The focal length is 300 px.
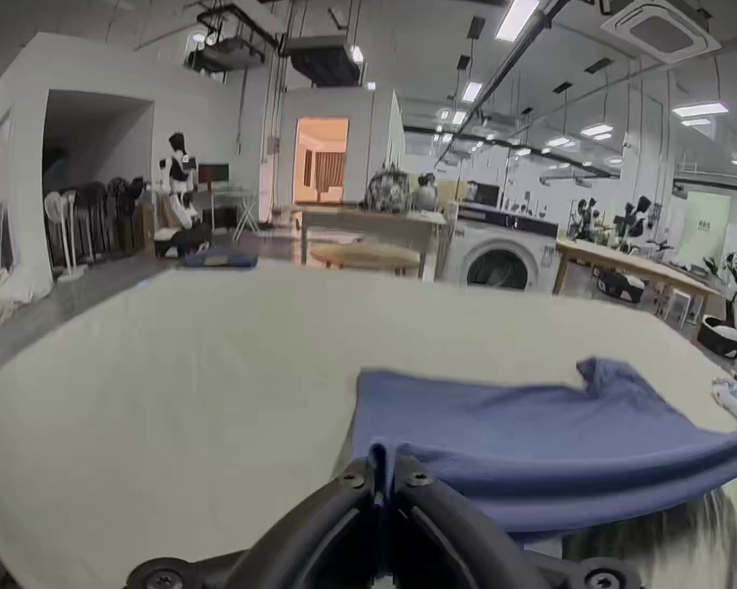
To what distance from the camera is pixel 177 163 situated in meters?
2.970

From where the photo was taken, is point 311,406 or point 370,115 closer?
point 311,406

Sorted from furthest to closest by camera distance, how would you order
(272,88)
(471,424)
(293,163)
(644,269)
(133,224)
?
(293,163)
(272,88)
(133,224)
(644,269)
(471,424)

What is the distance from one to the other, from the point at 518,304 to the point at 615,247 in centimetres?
519.1

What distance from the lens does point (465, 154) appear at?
25.117 feet

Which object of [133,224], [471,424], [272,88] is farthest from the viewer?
[272,88]

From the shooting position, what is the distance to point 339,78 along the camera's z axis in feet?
17.013

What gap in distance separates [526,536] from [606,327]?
89.5cm

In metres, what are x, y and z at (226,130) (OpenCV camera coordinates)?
(-2.859, -3.382, 5.259)

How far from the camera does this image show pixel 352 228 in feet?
5.640

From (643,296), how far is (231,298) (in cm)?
527.7

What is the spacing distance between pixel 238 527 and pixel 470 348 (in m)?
0.541

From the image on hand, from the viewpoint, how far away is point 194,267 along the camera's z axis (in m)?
0.937

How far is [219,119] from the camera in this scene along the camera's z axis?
4988mm

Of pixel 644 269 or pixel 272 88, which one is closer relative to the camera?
pixel 644 269

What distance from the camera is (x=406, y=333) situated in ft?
2.166

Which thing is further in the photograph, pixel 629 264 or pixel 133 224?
pixel 133 224

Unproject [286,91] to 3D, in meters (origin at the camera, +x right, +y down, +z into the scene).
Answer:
(-1.807, -4.513, 5.707)

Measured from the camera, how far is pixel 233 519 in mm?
231

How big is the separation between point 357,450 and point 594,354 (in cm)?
65.9

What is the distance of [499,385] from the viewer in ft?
1.619

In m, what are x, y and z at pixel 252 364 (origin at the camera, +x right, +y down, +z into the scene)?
(-0.198, 0.116, 0.487)

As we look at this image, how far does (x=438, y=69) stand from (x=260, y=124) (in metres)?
5.304
